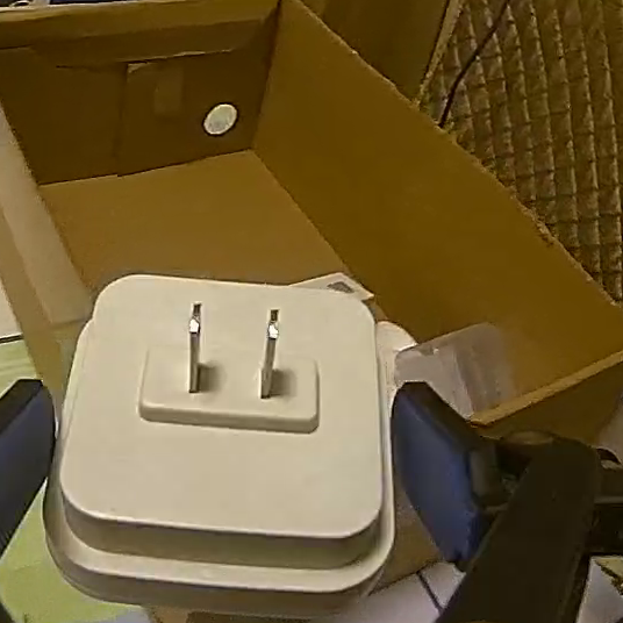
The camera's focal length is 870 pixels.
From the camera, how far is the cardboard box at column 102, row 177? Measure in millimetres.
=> 573
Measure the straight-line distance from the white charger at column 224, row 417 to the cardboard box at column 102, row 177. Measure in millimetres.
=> 444
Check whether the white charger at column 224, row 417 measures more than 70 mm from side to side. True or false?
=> false
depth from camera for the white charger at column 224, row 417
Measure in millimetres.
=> 139
